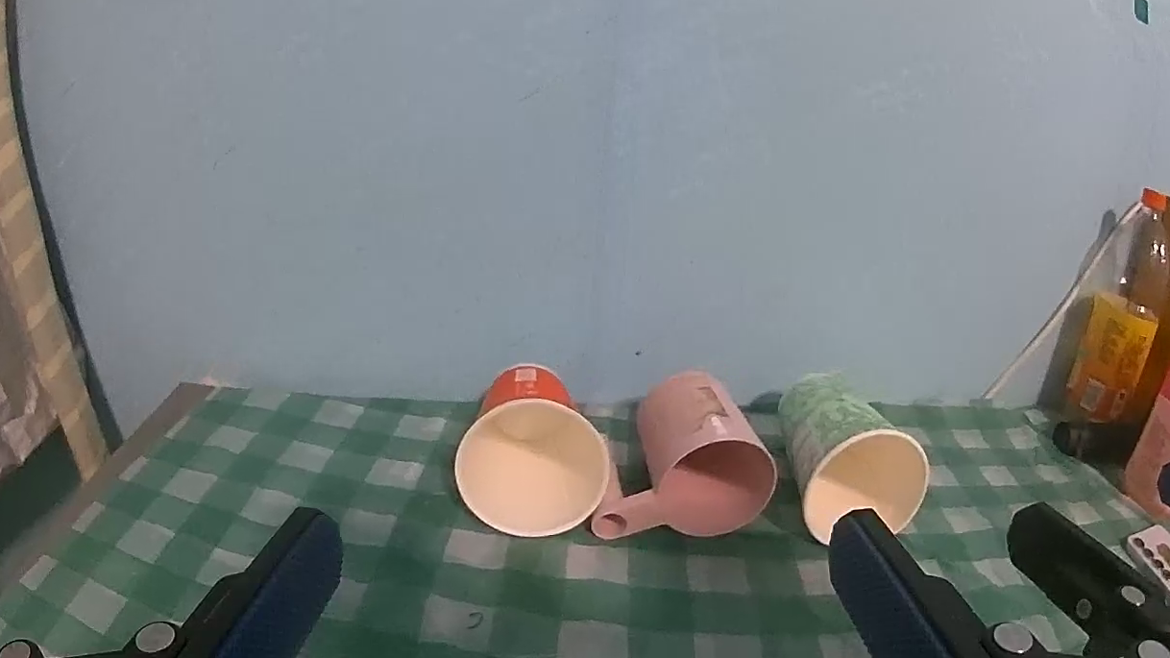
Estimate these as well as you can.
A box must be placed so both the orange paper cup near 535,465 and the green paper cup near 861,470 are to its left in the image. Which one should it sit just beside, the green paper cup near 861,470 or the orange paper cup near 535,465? The green paper cup
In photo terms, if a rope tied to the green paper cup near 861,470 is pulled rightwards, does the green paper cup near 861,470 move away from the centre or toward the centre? Away from the centre
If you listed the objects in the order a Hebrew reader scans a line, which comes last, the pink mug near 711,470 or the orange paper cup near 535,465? The orange paper cup
